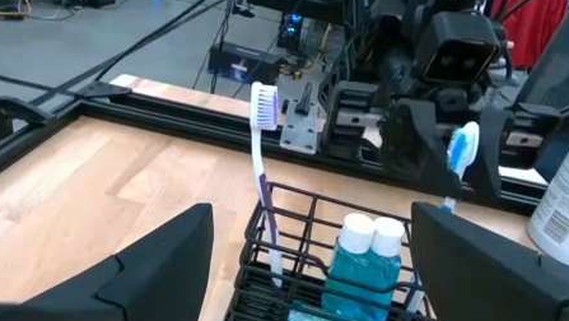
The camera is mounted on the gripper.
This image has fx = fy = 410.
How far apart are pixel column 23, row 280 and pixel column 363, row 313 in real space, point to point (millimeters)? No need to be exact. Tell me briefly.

I get 261 mm.

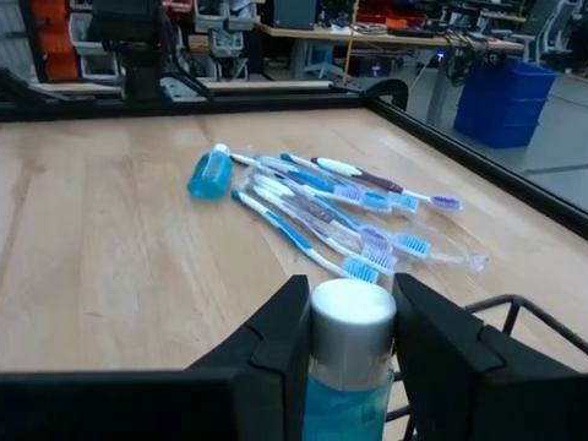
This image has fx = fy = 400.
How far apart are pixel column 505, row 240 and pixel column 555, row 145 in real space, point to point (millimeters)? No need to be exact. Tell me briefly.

I get 3606 mm.

